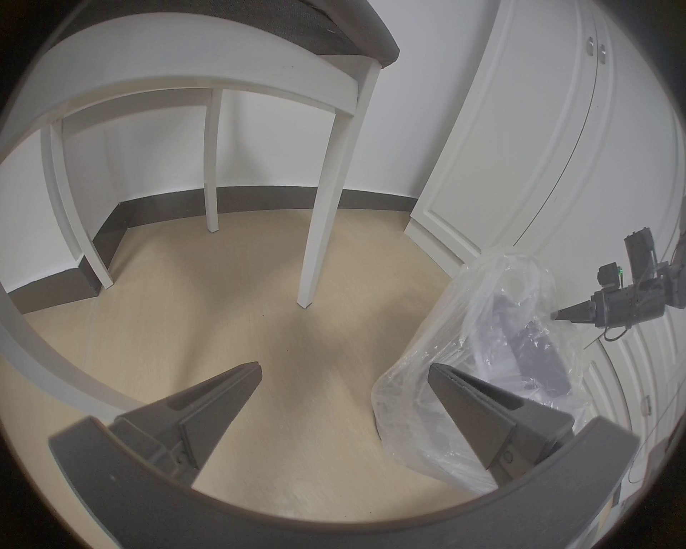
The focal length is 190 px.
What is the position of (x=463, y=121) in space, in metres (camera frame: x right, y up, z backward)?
(0.425, 0.540, -0.453)

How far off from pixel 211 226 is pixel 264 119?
0.352 metres

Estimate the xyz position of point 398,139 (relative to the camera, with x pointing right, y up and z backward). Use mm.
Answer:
(240, 586, -669)

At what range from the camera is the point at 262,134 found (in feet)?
1.466

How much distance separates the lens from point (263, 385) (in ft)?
0.849

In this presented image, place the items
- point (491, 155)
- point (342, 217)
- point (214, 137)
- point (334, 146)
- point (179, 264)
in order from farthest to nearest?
point (342, 217)
point (491, 155)
point (179, 264)
point (214, 137)
point (334, 146)

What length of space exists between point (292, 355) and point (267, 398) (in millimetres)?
86

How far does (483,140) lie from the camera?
426 mm

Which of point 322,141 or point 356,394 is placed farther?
point 322,141

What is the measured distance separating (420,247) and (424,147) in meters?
0.517

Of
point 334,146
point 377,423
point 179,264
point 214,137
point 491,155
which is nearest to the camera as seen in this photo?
point 334,146

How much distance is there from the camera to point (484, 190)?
1.566 feet

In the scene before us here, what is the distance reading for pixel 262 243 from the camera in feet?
1.639

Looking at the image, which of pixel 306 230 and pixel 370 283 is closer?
pixel 370 283

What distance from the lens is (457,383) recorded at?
0.214ft

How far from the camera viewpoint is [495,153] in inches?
16.18

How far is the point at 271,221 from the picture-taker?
1.946 feet

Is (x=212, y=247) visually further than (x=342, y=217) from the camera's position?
No

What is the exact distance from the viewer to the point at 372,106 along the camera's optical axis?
518 millimetres

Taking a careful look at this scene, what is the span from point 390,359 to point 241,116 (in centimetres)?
73.6

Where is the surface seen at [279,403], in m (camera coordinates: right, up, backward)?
(-0.100, -0.203, -0.247)

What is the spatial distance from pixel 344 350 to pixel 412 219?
2.147 ft

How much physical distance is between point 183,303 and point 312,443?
352 millimetres
